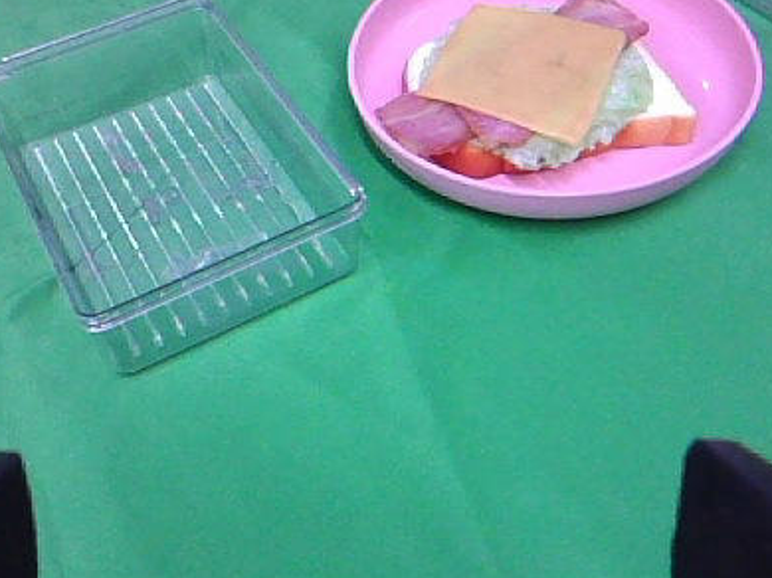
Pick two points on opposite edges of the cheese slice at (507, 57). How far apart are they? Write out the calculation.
True span: about 9.0 cm
Opposite edges: (447, 38), (607, 90)
Span in pixels = sqrt((607 - 447)^2 + (90 - 38)^2) = 168 px
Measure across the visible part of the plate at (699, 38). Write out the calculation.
True span: about 20.9 cm
Opposite edges: (347, 77), (763, 77)
Span in pixels = 763 - 347 = 416 px
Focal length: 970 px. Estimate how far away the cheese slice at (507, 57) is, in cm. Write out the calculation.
Distance from the camera = focal length * true span / span in pixels = 970 * 9.0 / 168 = 52.0 cm
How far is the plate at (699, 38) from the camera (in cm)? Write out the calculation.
Distance from the camera = focal length * true span / span in pixels = 970 * 20.9 / 416 = 48.7 cm
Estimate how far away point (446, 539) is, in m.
0.376
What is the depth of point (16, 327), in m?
0.456
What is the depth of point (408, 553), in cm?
37.3
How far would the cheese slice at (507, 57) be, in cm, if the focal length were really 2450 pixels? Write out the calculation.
Distance from the camera = focal length * true span / span in pixels = 2450 * 9.0 / 168 = 131.2 cm
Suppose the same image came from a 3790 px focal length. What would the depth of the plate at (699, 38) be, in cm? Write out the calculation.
Distance from the camera = focal length * true span / span in pixels = 3790 * 20.9 / 416 = 190.4 cm
